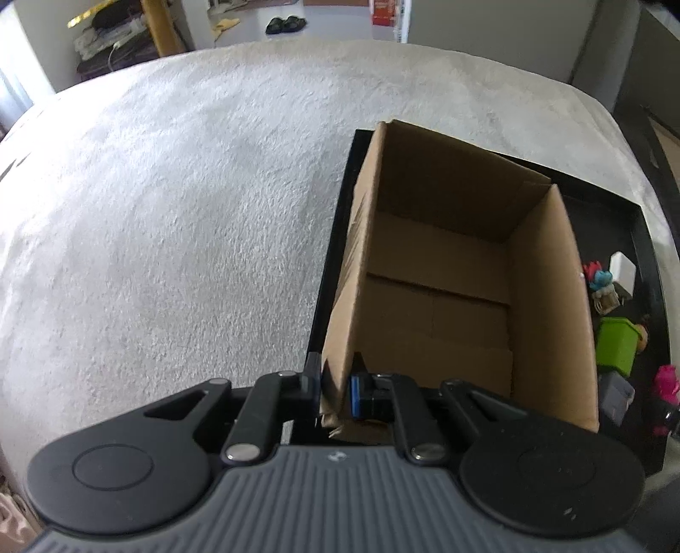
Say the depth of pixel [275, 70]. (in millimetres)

447 millimetres

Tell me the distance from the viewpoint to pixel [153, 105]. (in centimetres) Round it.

43 centimetres

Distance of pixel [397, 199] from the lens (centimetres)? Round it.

23 centimetres

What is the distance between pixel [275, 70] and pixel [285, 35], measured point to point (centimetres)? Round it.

149 centimetres

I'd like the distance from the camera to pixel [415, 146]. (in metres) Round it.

0.19 metres

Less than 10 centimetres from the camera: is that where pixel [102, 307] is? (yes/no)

no

